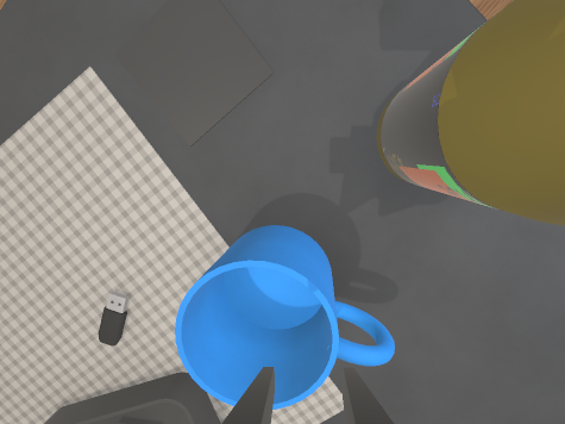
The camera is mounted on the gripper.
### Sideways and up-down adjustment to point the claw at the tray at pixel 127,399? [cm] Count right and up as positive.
(-12.9, -9.7)

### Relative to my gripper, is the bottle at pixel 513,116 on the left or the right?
right

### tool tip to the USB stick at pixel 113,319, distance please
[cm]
19.0

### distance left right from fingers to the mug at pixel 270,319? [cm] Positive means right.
-2.7

